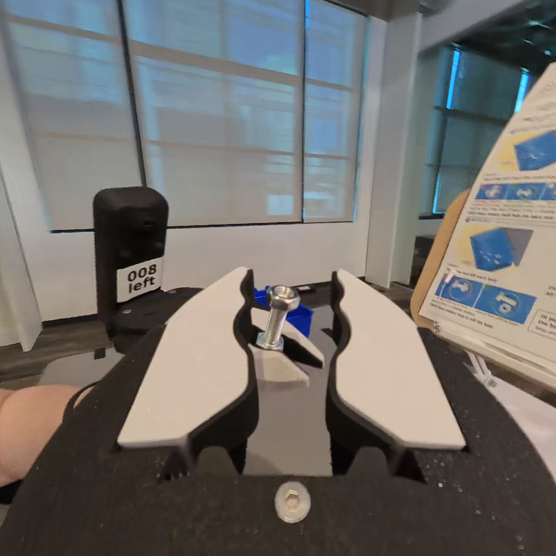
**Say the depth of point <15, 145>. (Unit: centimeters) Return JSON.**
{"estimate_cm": 225.0}

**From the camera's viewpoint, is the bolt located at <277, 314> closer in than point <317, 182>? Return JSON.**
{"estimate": true}

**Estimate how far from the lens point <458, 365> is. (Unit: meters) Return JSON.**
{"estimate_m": 0.075}

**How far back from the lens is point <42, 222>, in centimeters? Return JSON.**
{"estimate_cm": 240.4}

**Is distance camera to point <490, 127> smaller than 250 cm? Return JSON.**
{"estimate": false}

